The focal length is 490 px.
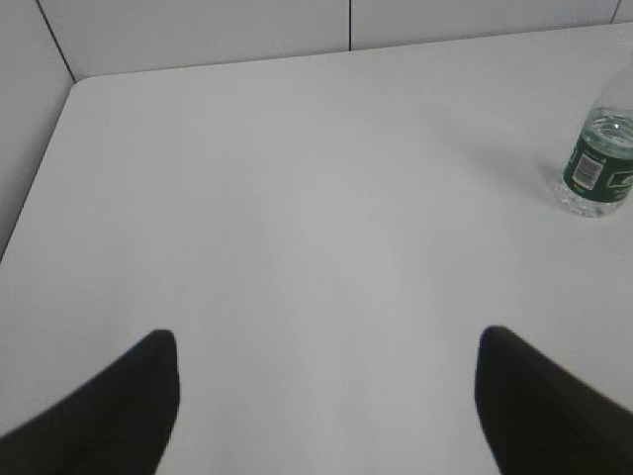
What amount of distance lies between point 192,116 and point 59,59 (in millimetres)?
211

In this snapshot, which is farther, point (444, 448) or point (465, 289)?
point (465, 289)

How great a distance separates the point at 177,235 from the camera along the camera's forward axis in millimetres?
476

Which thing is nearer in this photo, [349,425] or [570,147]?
[349,425]

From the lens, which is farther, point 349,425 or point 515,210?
point 515,210

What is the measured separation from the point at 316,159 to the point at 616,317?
0.317 m

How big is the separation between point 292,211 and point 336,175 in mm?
69

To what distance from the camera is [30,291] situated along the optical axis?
43.9 centimetres

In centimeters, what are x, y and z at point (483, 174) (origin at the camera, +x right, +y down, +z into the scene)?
(17.5, -4.9, 51.2)

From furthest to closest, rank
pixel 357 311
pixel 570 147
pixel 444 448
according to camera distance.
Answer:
pixel 570 147
pixel 357 311
pixel 444 448

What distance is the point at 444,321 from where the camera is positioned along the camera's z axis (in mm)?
393

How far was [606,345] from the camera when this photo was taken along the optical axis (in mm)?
372

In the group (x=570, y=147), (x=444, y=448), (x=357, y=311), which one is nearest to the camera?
(x=444, y=448)

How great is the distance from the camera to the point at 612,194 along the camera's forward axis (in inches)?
17.29

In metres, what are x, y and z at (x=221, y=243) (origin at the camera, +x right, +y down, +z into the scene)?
(-0.091, 0.022, 0.464)

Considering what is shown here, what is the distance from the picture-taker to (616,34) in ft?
2.289

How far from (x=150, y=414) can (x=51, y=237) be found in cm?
44.8

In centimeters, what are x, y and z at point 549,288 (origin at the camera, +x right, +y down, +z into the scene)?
(19.5, 5.6, 41.0)

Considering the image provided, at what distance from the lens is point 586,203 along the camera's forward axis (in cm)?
45.6

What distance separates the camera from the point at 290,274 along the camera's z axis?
0.435 metres

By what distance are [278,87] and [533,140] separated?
12.71 inches

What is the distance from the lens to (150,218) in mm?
494

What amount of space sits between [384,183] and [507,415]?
0.422 meters
